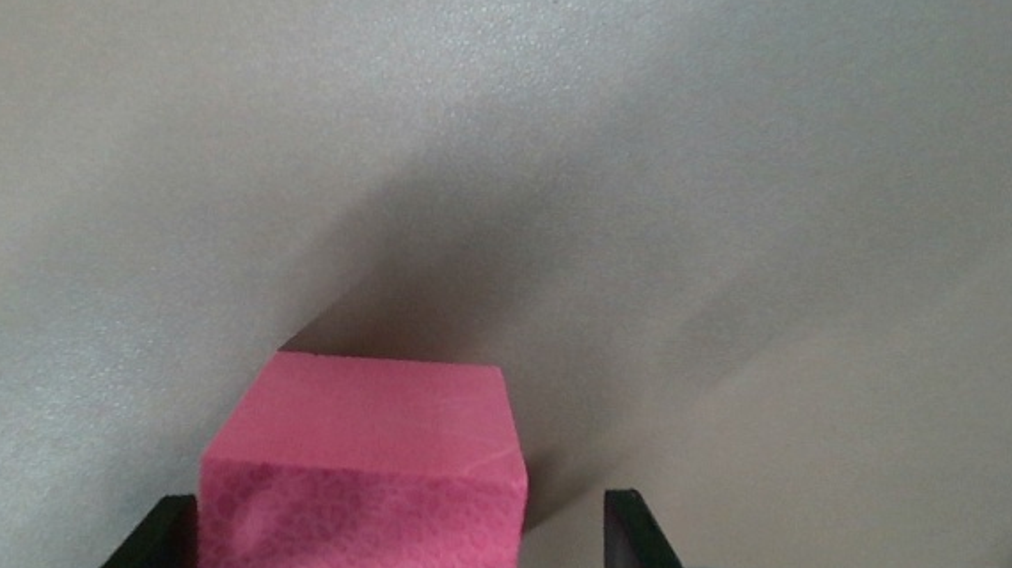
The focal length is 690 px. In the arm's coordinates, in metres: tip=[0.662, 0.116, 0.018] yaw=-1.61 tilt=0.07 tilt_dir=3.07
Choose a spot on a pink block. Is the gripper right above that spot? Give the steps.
Pink block: at (364, 483)
Where the gripper would land: (404, 501)
Gap right in the image ≈ -0.005 m
Gap up in the image ≈ 0.025 m
Image right, in the arm's axes = (cos(yaw), sin(yaw)) = (cos(-1.61), sin(-1.61)) = (-0.039, -0.999)
Image up, in the arm's axes = (-sin(yaw), cos(yaw)) = (0.999, -0.039)
Move = gap right · image right + gap up · image up = -0.005 · (-0.039, -0.999) + 0.025 · (0.999, -0.039) = (0.025, 0.004) m
New position = tip + move = (0.662, 0.116) + (0.025, 0.004) = (0.687, 0.120) m
Distance to move = √(0.025² + 0.004²) = 0.025 m
Lined up (within 0.02 m)? 0.025 ≥ 0.02, so no
